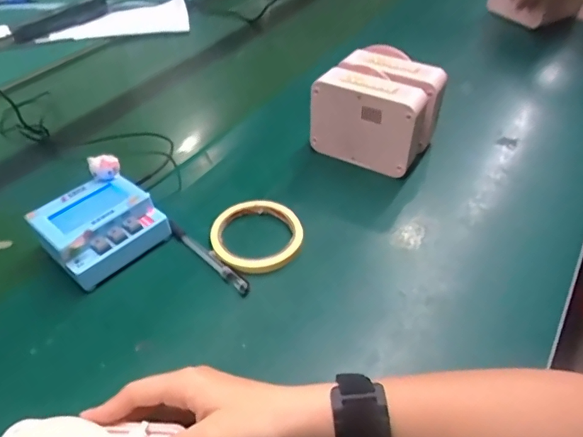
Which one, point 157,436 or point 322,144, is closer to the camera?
point 157,436

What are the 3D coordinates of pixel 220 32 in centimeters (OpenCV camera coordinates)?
(-14.4, -37.9, 95.3)

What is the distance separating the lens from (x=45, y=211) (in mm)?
466

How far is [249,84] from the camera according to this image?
1016mm

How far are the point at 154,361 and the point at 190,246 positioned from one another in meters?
0.127

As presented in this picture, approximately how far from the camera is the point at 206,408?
0.293 meters

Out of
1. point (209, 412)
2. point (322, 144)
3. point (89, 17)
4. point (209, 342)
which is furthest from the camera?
point (89, 17)

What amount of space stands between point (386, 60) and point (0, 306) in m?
0.487

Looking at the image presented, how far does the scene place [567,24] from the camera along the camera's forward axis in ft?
2.807

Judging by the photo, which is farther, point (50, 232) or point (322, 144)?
point (322, 144)

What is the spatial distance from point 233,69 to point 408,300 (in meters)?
0.758

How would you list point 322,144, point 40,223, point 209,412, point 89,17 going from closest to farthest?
point 209,412 < point 40,223 < point 322,144 < point 89,17

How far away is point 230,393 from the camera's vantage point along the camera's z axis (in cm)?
30.3

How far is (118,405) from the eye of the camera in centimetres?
30.5

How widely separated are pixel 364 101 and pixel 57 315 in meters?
0.375

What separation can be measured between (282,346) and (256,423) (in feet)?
0.388

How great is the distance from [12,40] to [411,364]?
92.2 cm

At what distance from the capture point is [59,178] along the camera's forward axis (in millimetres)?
599

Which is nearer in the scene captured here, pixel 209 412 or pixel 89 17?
pixel 209 412

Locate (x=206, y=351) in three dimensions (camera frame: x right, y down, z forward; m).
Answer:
(-0.072, 0.113, 0.398)

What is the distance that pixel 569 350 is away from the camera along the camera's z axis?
1.112 meters

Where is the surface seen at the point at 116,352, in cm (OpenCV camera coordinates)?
(-14.8, 11.3, 39.5)

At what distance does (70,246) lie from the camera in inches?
16.70
